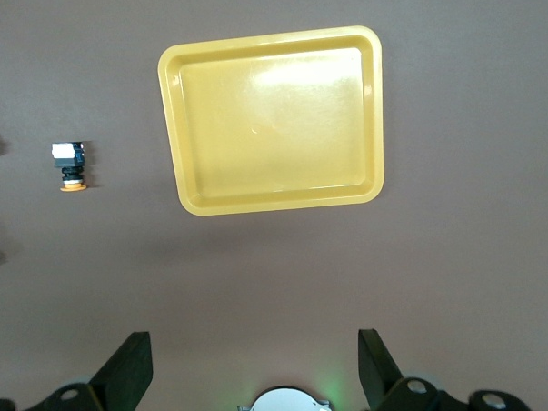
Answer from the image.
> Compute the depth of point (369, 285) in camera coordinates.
63.1 centimeters
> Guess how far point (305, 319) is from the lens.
65.6 centimeters
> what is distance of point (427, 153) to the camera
56.4 centimeters
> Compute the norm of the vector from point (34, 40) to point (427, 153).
64.5 centimeters
